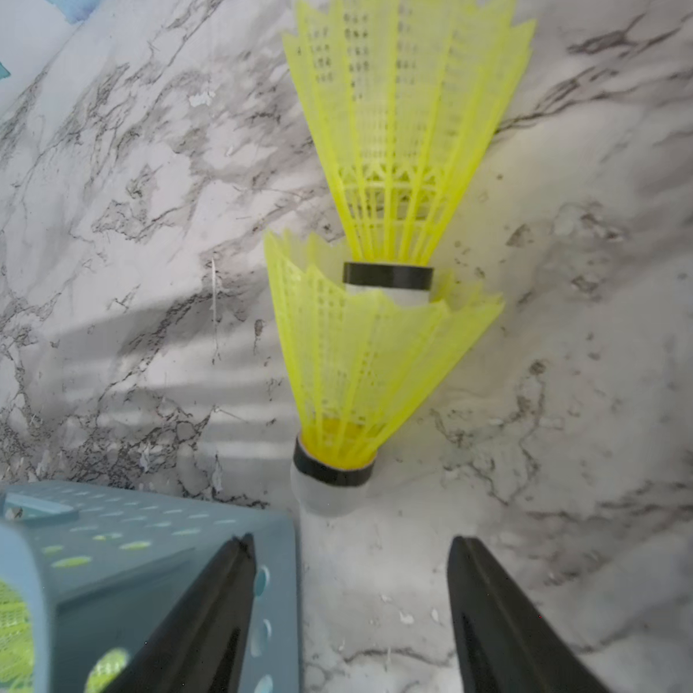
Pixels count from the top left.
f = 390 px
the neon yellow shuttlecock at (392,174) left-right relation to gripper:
right
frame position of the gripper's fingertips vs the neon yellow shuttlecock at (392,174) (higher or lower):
lower
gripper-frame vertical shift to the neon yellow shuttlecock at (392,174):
up: 3.1 inches
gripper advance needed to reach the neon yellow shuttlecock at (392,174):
1.7 inches
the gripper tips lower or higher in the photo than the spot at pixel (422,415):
lower
